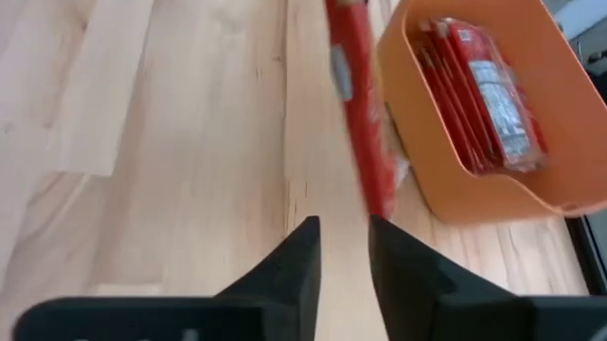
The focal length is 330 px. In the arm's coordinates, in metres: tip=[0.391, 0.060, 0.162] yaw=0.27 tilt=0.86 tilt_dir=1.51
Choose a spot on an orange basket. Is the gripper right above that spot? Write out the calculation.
Orange basket: at (586, 180)
Spot straight below the gripper: (251, 282)
Error right in the picture ≈ 0.325 m
Error up in the picture ≈ 0.107 m
Picture right, in the arm's axes = (cos(yaw), sin(yaw)) = (cos(0.27), sin(0.27)) = (0.964, 0.267)
Picture up, in the arm's axes = (-sin(yaw), cos(yaw)) = (-0.267, 0.964)
Move = error right × picture right + error up × picture up = 0.325 × (0.964, 0.267) + 0.107 × (-0.267, 0.964) = (0.285, 0.190) m
New position = tip + move = (0.391, 0.060) + (0.285, 0.190) = (0.676, 0.250) m
Length of the move = √(0.285² + 0.190²) = 0.343 m
Lined up (within 0.02 m)? 0.343 ≥ 0.02, so no
